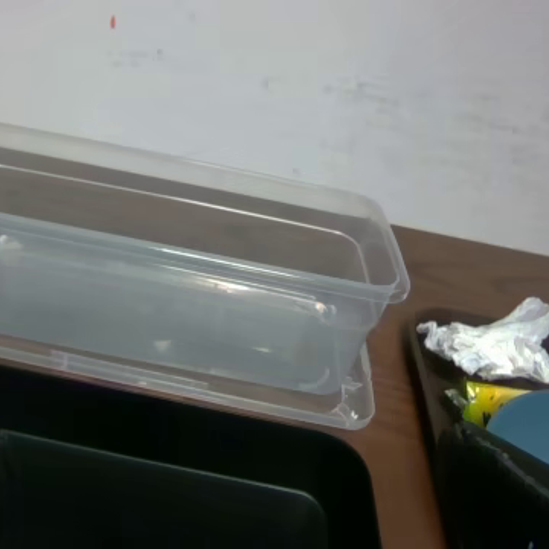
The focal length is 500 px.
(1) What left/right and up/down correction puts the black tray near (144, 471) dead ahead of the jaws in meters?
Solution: left by 0.043 m / down by 0.144 m
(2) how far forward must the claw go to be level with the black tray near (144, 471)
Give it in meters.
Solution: 0.125 m
